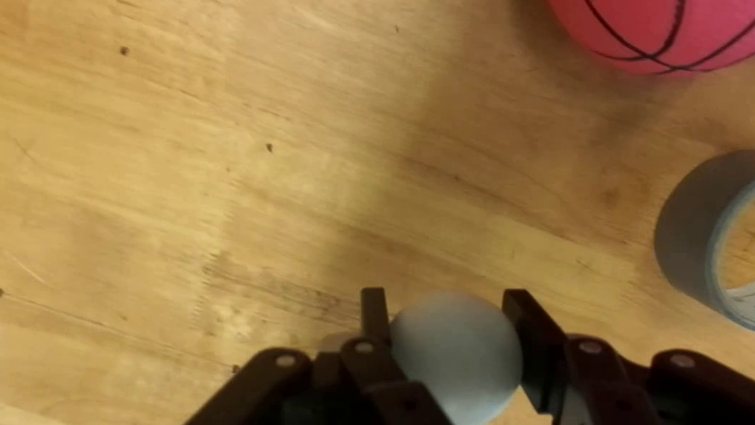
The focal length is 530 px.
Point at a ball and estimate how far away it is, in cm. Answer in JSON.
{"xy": [455, 348], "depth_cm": 14.1}
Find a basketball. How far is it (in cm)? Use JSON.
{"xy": [659, 31], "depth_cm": 21.3}
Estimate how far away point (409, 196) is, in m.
0.308
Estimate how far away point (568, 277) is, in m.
0.321
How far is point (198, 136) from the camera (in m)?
0.301
